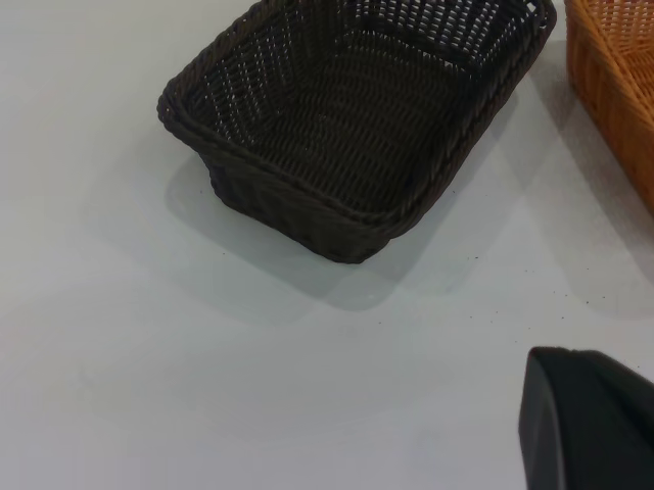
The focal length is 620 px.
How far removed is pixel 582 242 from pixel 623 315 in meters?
0.070

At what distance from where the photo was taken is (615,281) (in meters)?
0.497

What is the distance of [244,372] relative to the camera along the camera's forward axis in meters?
0.439

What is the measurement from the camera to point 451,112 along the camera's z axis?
0.574m

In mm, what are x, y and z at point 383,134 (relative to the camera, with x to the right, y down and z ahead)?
(44, -106, 556)

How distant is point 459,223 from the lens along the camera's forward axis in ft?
1.714

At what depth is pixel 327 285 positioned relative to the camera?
48.2 cm

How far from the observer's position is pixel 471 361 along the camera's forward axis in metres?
0.452

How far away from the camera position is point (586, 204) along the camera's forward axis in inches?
21.22

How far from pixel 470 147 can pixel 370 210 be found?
3.78 inches

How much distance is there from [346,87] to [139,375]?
0.318 metres

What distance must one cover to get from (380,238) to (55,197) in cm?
28.4

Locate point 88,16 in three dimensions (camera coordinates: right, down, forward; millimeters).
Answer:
(-251, -243, 647)

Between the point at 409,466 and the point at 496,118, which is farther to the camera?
the point at 496,118

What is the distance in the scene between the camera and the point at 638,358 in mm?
459

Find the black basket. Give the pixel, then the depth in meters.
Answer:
(357, 123), 0.561 meters
